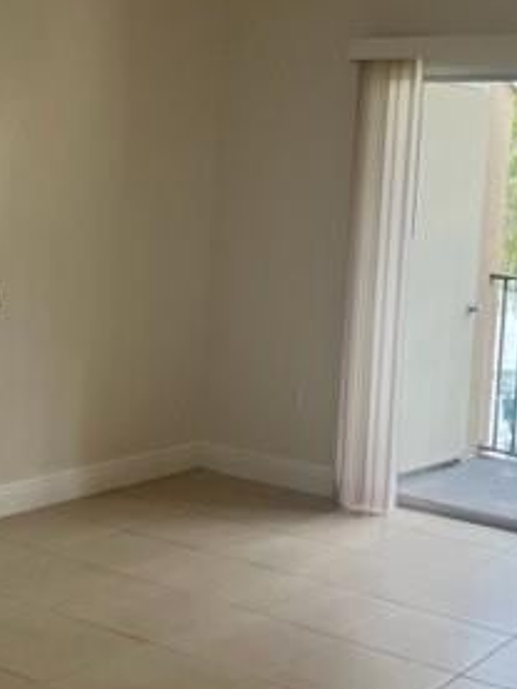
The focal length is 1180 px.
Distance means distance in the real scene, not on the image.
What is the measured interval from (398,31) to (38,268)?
190 centimetres

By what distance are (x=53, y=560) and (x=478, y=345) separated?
105 inches

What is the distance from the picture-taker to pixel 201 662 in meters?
3.59

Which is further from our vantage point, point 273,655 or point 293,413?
point 293,413

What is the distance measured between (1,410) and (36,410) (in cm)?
20

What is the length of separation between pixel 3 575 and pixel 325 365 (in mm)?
1923

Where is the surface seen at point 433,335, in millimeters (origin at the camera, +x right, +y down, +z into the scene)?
(888, -46, 5934)

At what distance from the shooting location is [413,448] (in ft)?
19.5

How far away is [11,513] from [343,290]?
1.79 m

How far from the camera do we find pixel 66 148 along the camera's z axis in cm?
506

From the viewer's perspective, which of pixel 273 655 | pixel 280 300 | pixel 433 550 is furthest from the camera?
pixel 280 300

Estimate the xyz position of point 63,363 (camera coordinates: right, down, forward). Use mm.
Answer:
(-855, 80, 5225)

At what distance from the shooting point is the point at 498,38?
4.89m

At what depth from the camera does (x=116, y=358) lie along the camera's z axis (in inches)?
216

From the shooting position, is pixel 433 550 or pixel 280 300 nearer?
pixel 433 550

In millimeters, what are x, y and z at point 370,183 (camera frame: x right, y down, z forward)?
(503, -721, 5213)

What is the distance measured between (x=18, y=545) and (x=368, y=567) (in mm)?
1363

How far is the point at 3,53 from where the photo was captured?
15.4 ft

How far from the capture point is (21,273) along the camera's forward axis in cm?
495

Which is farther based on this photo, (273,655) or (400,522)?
(400,522)

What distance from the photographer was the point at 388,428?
5330 millimetres

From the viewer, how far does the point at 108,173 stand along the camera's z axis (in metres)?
5.29

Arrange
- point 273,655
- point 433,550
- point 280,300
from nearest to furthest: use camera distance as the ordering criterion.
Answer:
point 273,655 < point 433,550 < point 280,300
